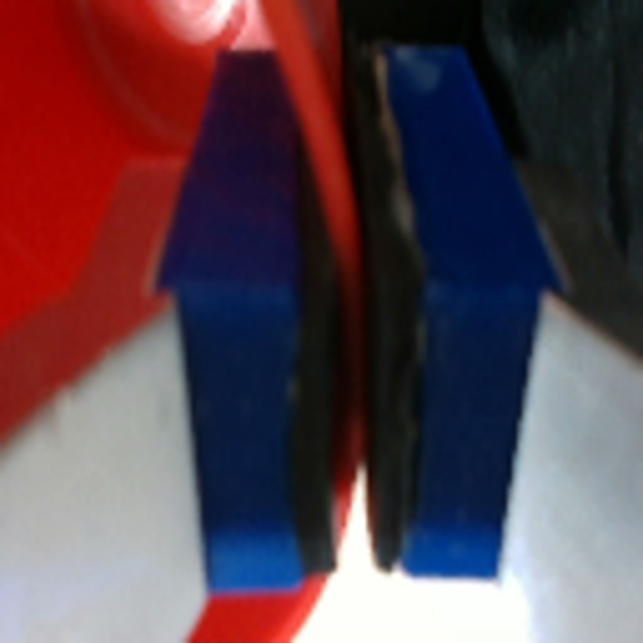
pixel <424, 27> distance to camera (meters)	0.281
